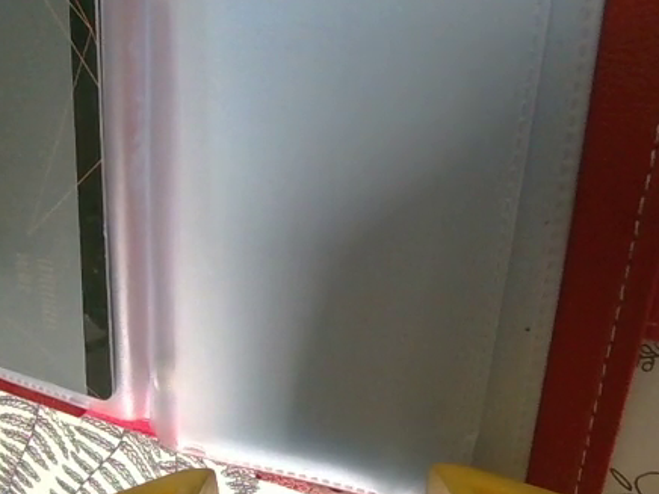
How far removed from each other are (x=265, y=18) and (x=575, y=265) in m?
0.06

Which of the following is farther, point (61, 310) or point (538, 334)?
point (61, 310)

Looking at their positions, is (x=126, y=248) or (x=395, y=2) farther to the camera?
(x=126, y=248)

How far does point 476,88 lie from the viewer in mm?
84

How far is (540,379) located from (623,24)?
0.162 feet

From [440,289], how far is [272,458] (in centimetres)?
4.6

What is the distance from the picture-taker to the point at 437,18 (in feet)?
0.28

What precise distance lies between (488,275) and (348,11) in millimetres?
44

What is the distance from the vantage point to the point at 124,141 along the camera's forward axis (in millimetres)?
100

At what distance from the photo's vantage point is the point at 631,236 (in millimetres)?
79

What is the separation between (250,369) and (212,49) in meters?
0.05

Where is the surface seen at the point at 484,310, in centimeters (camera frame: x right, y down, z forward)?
(2.3, 1.0, 8.9)

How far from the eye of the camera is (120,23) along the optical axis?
9.5cm

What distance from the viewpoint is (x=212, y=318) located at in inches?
4.09

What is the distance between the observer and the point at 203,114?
0.313 feet

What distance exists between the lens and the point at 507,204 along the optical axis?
0.280 ft

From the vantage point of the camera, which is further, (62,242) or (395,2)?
(62,242)

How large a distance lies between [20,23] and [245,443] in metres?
0.08

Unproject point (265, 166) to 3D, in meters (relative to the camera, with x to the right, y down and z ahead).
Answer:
(-0.010, -0.013, 0.094)

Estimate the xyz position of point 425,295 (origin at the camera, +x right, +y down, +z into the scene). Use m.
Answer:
(0.015, 0.007, 0.091)

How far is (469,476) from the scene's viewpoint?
8.3 cm
